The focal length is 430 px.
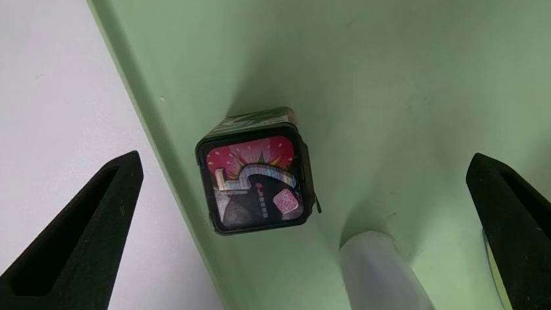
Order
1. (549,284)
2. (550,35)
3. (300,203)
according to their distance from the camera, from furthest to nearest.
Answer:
(550,35)
(300,203)
(549,284)

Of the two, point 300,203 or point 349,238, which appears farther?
point 349,238

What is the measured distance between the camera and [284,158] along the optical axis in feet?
0.55

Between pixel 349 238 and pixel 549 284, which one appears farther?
pixel 349 238

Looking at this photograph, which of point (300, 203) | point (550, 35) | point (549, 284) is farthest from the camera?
point (550, 35)

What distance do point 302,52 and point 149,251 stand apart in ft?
0.50

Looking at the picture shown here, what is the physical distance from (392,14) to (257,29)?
72mm

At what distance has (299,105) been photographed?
0.796 ft

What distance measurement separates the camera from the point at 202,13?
23.5 centimetres

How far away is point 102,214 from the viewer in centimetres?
9.1

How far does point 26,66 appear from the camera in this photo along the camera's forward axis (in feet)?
0.80

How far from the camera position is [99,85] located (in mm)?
245

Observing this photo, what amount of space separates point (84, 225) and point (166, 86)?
161mm

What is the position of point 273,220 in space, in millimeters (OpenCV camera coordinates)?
(-1, 27, 172)

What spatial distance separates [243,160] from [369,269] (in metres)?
0.09

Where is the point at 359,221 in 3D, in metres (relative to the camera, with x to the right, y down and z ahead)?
(0.050, 0.040, 0.256)

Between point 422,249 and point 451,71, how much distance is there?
0.10 meters

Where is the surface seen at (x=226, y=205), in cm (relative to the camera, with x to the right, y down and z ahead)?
(-2.0, 2.0, 17.1)

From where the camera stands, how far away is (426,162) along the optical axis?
0.25m

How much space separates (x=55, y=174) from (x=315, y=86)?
164 millimetres

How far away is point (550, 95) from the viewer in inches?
9.43

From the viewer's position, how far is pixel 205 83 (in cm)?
24.1

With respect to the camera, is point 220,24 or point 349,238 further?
point 349,238
